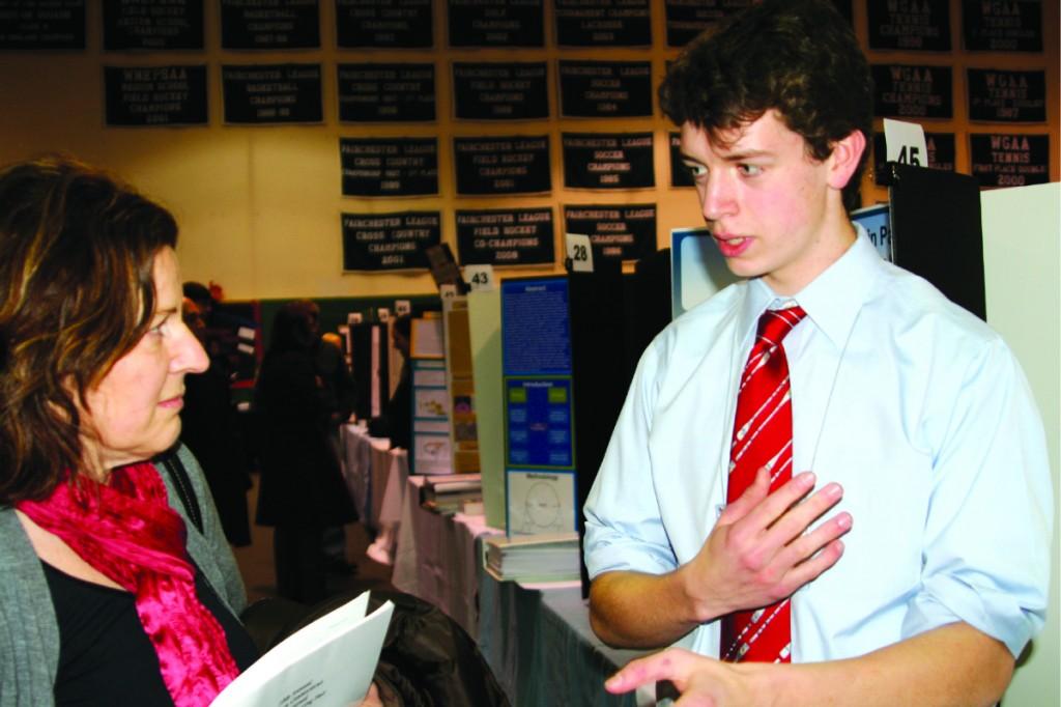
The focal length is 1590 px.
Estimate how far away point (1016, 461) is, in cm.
241.9
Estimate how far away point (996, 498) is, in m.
2.403
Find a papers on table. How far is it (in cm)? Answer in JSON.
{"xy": [533, 558], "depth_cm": 470.2}
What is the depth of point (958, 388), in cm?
247.2
